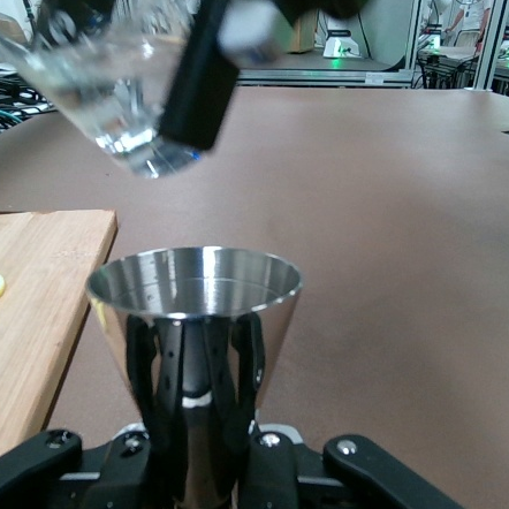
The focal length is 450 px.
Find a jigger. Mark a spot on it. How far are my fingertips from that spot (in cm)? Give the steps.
Where the fingertips would meet: at (219, 407), depth: about 16.4 cm
Jigger: at (195, 319), depth: about 8.7 cm
Ahead = object depth - fingertip depth = 8.7 - 16.4 = -7.7 cm
Right of the fingertips: about 0.0 cm
Down from the fingertips: about -4.7 cm
Total distance = sqrt(ahead^2 + right^2 + down^2) = sqrt((-7.7)^2 + 0.0^2 + (-4.7)^2) = 9.0 cm
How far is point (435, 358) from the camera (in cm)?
26.7
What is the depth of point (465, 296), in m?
0.329
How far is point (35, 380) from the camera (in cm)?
22.3
